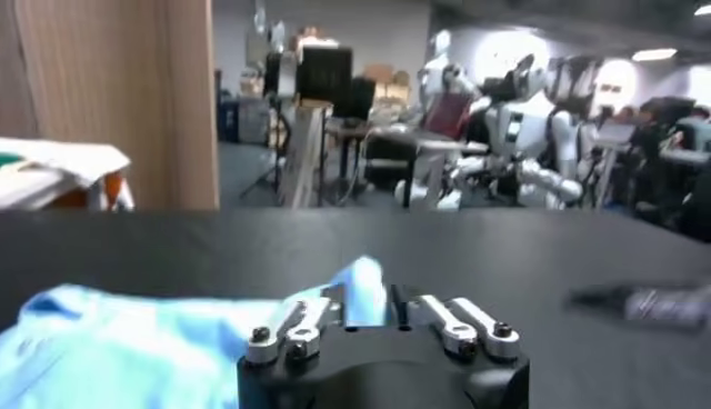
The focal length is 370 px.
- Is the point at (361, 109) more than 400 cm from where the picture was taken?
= no
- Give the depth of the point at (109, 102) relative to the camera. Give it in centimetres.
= 154.7
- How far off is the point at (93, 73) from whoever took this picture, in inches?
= 58.3
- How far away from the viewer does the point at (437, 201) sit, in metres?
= 1.918
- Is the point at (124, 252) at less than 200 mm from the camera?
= no
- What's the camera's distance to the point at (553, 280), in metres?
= 0.456
